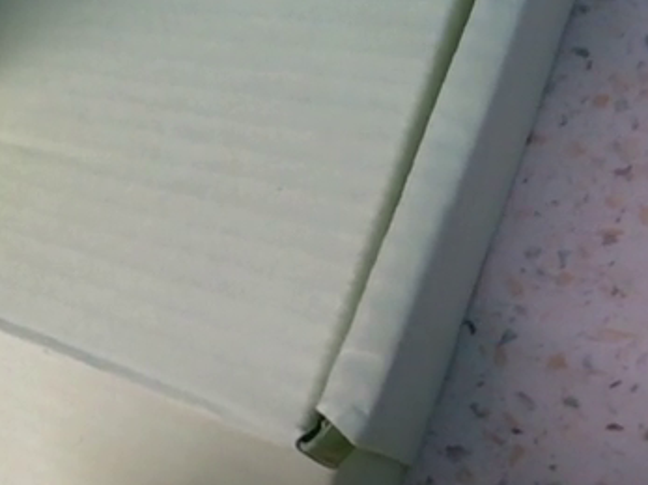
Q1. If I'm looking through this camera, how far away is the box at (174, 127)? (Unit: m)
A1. 0.098 meters

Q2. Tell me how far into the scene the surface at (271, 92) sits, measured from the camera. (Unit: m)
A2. 0.096 meters

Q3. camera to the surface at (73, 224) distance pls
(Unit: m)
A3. 0.097 meters

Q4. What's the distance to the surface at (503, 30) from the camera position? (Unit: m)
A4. 0.093 meters

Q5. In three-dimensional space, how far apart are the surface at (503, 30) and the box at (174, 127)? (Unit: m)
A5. 0.043 meters

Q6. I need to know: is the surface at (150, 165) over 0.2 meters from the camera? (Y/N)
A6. N

